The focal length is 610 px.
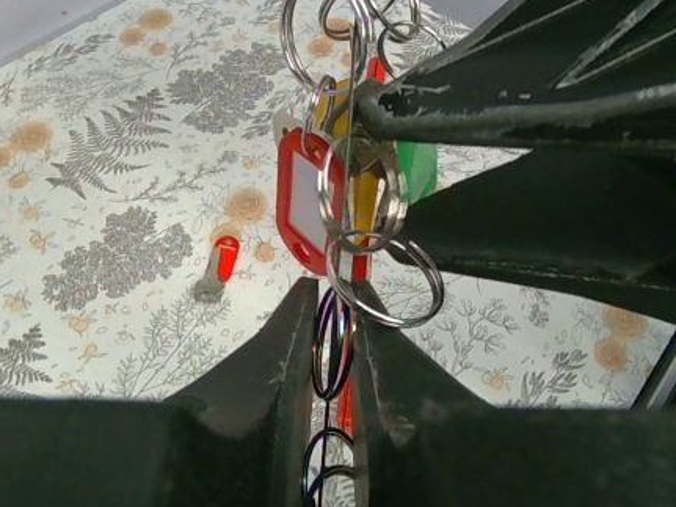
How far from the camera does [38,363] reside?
0.487 meters

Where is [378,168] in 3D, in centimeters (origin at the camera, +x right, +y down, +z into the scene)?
(0.8, -1.7, 12.3)

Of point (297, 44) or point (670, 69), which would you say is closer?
point (670, 69)

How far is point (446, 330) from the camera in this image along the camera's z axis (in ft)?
1.711

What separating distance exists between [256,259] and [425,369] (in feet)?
1.519

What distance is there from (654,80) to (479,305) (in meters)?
0.444

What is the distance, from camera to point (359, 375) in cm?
8.9

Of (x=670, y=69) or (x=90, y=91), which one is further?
(x=90, y=91)

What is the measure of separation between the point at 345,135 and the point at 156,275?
1.479 ft

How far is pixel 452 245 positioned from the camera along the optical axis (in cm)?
13.5

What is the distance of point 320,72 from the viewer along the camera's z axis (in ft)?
2.237

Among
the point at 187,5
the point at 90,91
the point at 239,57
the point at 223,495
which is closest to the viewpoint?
the point at 223,495

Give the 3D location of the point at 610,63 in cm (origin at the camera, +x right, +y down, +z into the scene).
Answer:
(5.0, -3.5, 10.9)

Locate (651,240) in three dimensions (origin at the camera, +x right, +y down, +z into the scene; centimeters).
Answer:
(6.7, -0.3, 12.9)

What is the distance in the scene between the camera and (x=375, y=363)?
9.3 cm

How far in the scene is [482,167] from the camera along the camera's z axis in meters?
0.618

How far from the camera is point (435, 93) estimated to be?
4.45 inches

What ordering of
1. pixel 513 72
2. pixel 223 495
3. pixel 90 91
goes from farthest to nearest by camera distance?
pixel 90 91 > pixel 513 72 > pixel 223 495

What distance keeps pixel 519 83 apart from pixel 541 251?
39 millimetres

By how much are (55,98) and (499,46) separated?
0.632 meters

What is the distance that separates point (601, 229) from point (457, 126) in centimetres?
4.7

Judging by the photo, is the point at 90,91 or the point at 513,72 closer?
the point at 513,72

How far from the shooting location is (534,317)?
532 millimetres
